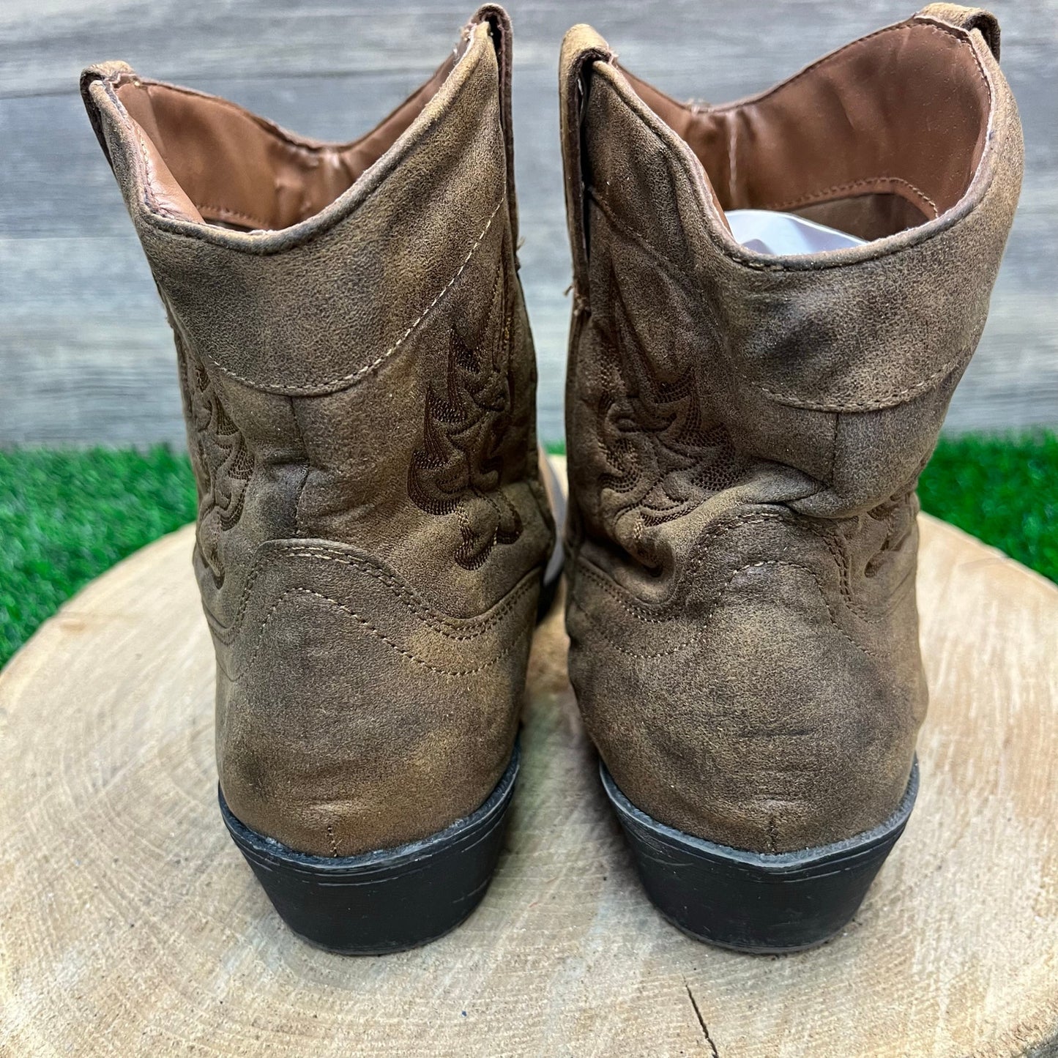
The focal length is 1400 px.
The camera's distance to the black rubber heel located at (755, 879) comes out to 352mm.
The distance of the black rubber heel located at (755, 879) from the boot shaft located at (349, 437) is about 150mm.
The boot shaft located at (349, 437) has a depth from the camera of 326mm.
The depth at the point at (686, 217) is 333mm.
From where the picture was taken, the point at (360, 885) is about 355mm away.
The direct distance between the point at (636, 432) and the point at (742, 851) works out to 113mm.
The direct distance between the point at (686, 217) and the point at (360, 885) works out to 184mm.
